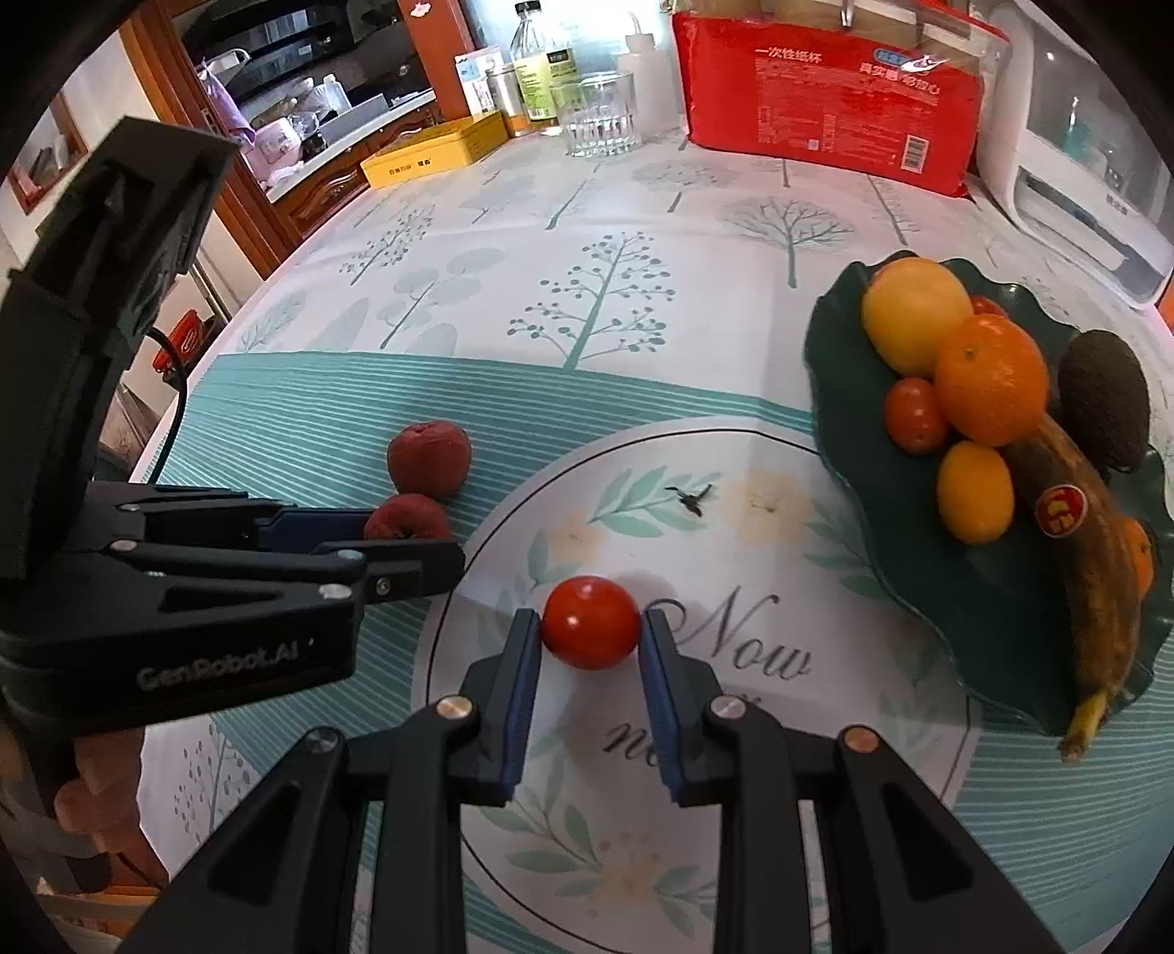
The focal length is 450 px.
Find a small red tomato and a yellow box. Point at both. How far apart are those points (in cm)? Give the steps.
Small red tomato: pixel (591, 623), depth ≈ 11.3 cm
Yellow box: pixel (434, 150), depth ≈ 38.8 cm
Difference across the image ≈ 49.3 cm
Depth difference = 38.8 − 11.3 = 27.5 cm
Total distance = √(difference across the image² + depth difference²) = √(49.3² + 27.5²) = 56.5 cm
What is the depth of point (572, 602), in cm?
11.6
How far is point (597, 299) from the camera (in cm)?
22.2
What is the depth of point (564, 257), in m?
0.249
